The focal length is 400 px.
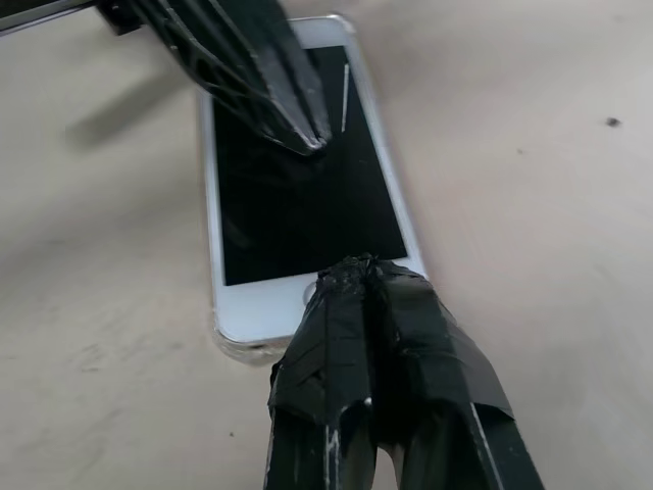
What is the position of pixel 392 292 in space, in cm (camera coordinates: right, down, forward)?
(1.3, 0.9, 7.5)

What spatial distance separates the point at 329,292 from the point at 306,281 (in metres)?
0.030

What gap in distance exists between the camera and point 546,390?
0.324ft

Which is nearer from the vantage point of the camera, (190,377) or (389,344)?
(389,344)

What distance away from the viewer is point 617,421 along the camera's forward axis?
0.096 meters

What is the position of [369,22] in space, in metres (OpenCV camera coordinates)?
(0.017, -0.080, 0.144)

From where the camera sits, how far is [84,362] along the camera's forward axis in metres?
0.103

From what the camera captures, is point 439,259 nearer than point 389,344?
No

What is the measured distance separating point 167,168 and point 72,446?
0.077 m

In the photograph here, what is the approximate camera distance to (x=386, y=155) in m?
0.122

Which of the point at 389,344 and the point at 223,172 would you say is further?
the point at 223,172

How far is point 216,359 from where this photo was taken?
103 mm

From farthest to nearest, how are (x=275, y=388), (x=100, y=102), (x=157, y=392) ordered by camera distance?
(x=100, y=102) > (x=157, y=392) > (x=275, y=388)

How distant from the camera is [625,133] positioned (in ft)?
0.422

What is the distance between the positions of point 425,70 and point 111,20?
10.4 centimetres

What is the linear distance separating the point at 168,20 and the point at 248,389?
0.093 meters

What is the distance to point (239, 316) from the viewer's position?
10.5cm

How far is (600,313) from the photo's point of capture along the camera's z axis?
0.349 feet

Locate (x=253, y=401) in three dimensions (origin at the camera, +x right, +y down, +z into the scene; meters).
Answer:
(-0.017, 0.039, 0.100)

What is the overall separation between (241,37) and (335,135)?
0.039 m

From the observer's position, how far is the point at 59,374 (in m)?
0.102

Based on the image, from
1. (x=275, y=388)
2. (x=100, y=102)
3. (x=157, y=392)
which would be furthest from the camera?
(x=100, y=102)

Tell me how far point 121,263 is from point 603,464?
5.17 inches
